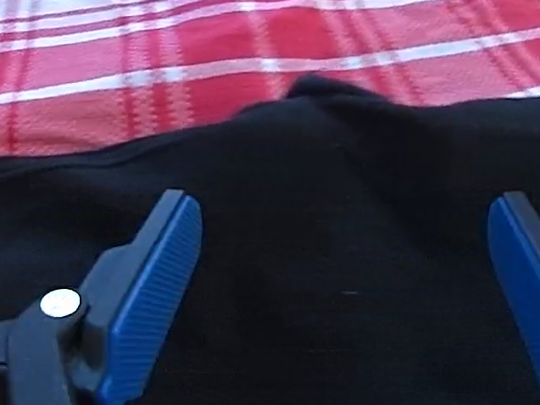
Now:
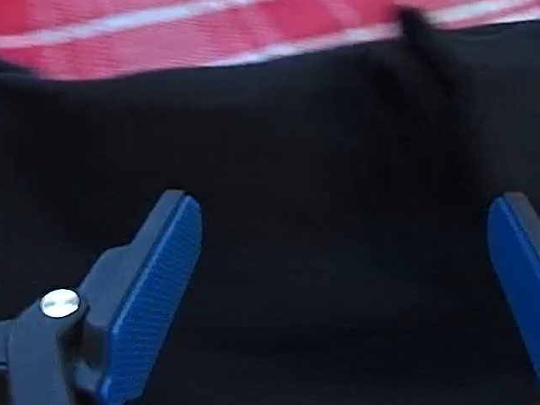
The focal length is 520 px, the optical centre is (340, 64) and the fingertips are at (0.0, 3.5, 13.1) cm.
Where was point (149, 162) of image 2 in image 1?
[487, 184]
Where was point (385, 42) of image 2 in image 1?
out of view
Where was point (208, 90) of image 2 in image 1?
[529, 118]
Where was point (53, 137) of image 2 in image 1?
[411, 155]
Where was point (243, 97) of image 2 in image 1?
out of view
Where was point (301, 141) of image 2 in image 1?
out of view
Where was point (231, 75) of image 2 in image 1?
[538, 106]
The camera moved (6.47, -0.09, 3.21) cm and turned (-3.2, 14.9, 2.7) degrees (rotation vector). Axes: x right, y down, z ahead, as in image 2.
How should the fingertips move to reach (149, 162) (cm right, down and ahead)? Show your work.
Same point in image 1: (487, 184)
Lens distortion: too large to triangulate
Depth by eye ~ 14.6 cm
Right of the camera ~ -5.7 cm
Down from the camera ~ 2.9 cm
Offset = (right, down, depth) - fingertips = (-5.7, 2.9, 14.6) - (0.0, 3.5, 13.1) = (-5.7, -0.6, 1.5) cm
Would closing now pinch that exact spot? no
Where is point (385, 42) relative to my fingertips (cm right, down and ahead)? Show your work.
Same point in image 1: out of view, so can't triangulate
Depth by eye ~ 21.5 cm
Right of the camera = (x - centre x) * depth / focal length = (385 - 340) * 21.5 / 520 = 1.9 cm
Down from the camera = (y - centre y) * depth / focal length = (42 - 64) * 21.5 / 520 = -0.9 cm
Offset = (right, down, depth) - fingertips = (1.9, -0.9, 21.5) - (0.0, 3.5, 13.1) = (1.9, -4.4, 8.4) cm
Would closing now pinch that exact spot? no
